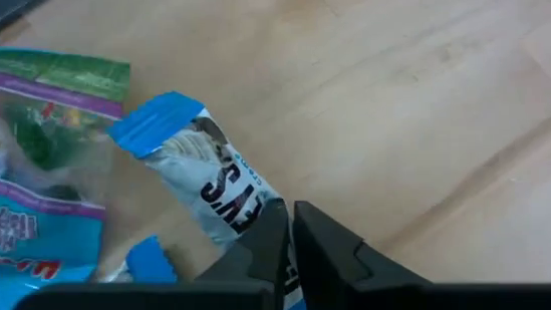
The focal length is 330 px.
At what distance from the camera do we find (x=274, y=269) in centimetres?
6.2

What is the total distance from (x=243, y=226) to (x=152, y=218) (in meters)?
0.039

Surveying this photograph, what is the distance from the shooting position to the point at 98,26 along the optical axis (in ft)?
0.383

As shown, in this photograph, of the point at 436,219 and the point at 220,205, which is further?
the point at 436,219

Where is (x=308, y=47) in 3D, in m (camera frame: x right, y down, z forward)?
(0.012, -0.038, 0.116)

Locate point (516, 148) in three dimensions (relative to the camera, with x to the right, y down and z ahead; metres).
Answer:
(0.083, -0.002, 0.115)

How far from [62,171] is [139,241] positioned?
0.035m

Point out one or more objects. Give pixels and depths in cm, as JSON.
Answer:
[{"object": "blue-and-white candy bar", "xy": [199, 171], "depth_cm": 8.7}, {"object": "blue packet", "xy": [7, 237], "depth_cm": 10.2}, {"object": "green-and-purple packet", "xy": [38, 114], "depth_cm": 10.4}]

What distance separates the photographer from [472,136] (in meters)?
0.115

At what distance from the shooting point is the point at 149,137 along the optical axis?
0.084 metres

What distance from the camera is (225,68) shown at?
0.116m

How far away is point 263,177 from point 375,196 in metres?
0.039

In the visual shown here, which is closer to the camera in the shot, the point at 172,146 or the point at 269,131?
the point at 172,146

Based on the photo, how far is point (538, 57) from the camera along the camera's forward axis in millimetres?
116

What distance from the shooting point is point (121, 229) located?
11.2 cm

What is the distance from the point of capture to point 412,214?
113 mm

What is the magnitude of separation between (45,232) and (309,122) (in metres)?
0.097
